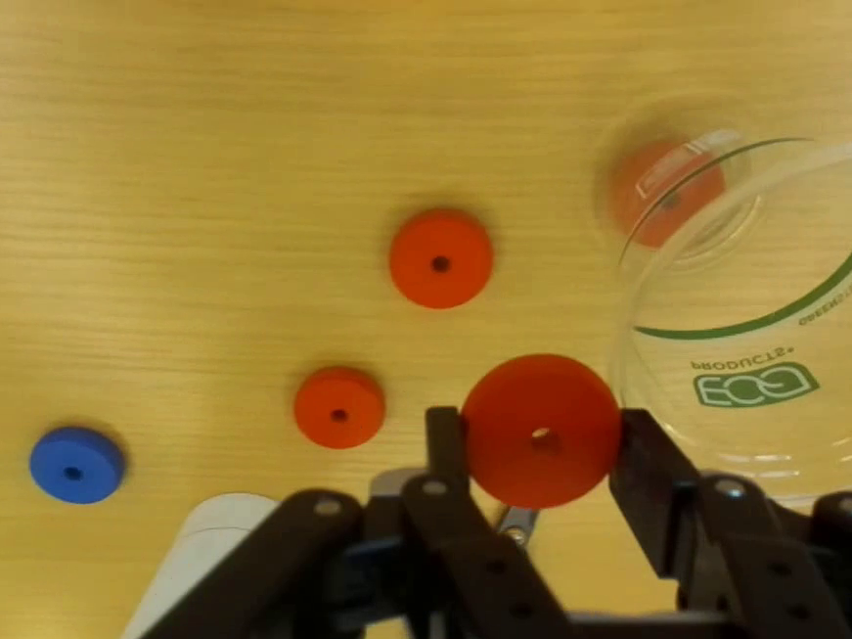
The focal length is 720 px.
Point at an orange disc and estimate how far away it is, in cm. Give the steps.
Location: (562, 390)
Opposite edges: (513, 359), (568, 502)
Apparent size = sqrt((568 - 513)**2 + (502 - 359)**2) = 153 px
True size ~ 3.6 cm
Distance = focal length * true size / apparent size = 720 * 3.6 / 153 = 16.9 cm
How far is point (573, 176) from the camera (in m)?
0.250
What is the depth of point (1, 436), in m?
0.310
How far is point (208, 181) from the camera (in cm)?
25.0
